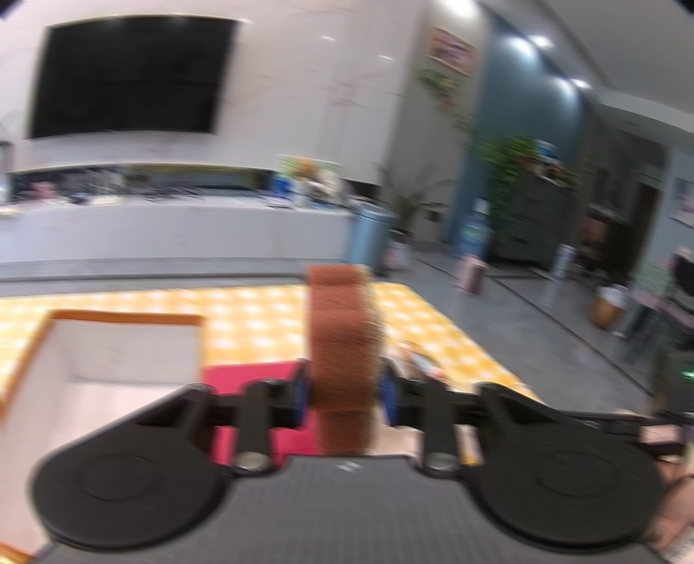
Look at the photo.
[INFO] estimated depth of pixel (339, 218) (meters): 1.914
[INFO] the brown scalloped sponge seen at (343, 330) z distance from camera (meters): 0.119
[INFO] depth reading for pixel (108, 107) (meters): 1.145
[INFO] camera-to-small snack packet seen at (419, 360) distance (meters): 0.455
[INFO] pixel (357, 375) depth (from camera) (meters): 0.121
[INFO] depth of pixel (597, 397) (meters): 1.215
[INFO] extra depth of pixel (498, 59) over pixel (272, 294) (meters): 1.380
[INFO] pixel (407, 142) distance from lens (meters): 2.148
